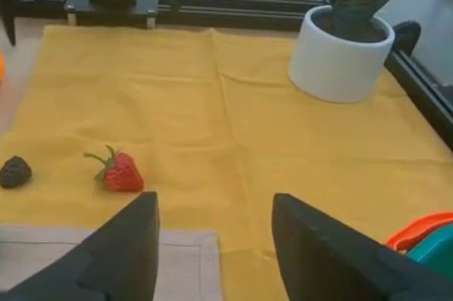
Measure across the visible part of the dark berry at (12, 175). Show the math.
Real size ≈ 2.8 cm
Edge pixels: (1, 187), (26, 162)
Size in pixels = √((26 − 1)² + (187 − 162)²) = 35 px
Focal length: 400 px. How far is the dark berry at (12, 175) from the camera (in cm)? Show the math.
Depth = focal length × real size ÷ size in pixels = 400 × 2.8 ÷ 35 = 32.0 cm
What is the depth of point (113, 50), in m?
0.50
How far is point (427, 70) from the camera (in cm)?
229.8
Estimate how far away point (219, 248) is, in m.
0.30
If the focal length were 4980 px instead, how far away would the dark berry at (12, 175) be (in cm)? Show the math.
Depth = focal length × real size ÷ size in pixels = 4980 × 2.8 ÷ 35 = 398.4 cm
